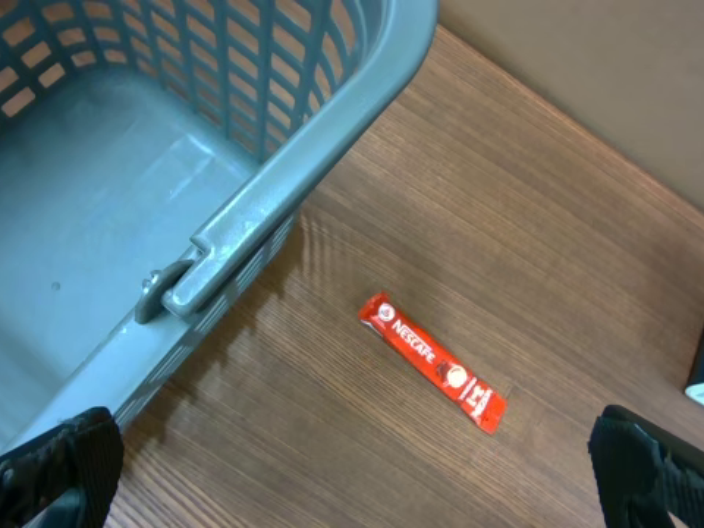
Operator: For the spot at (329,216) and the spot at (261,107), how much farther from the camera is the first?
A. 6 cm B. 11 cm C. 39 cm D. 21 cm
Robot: B. 11 cm
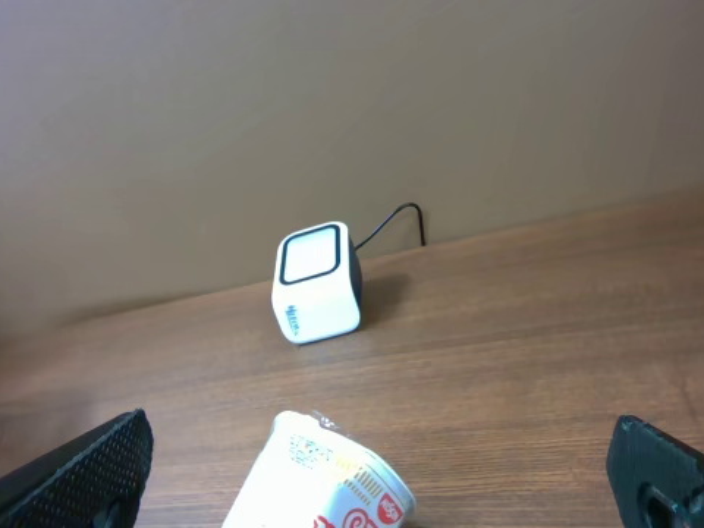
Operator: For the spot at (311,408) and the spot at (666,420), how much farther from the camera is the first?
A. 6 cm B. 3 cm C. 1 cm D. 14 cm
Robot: D. 14 cm
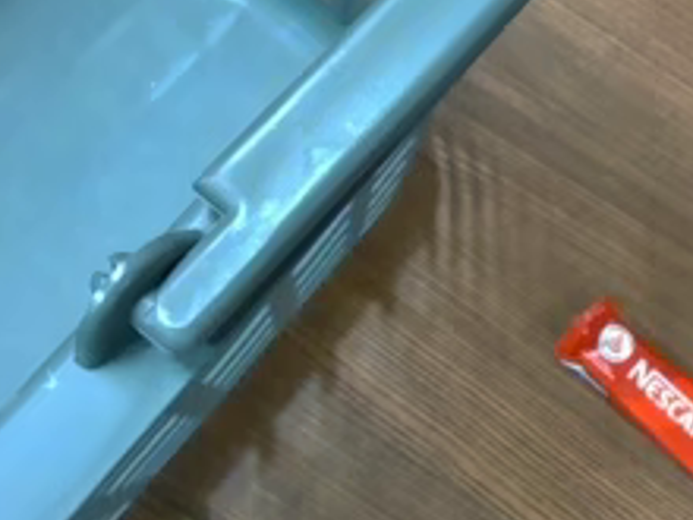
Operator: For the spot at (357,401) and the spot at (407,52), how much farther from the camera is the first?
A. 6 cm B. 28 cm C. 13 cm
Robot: B. 28 cm
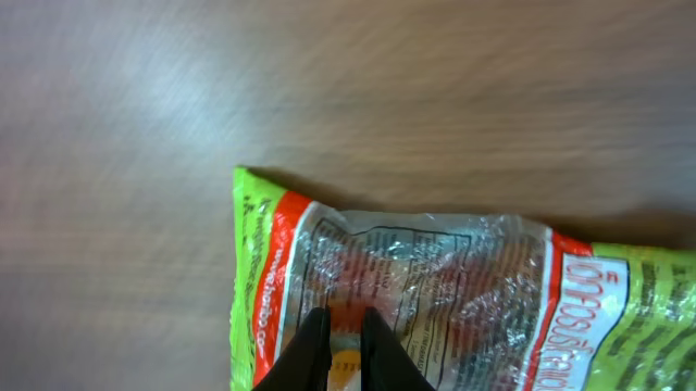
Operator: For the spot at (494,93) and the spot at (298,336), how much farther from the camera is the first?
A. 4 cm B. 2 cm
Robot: B. 2 cm
